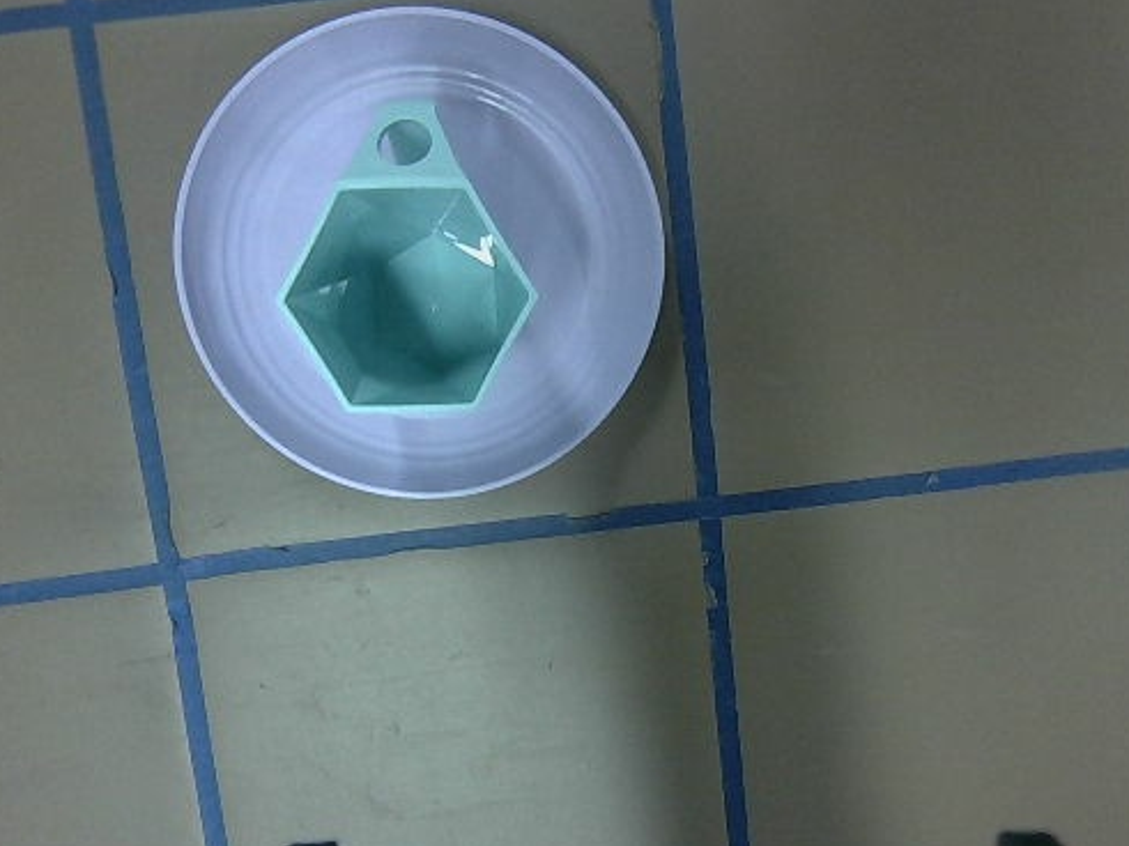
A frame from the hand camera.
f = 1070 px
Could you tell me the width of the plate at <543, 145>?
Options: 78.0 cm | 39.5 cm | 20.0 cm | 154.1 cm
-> 20.0 cm
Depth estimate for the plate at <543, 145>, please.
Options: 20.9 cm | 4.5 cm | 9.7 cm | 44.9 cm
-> 44.9 cm
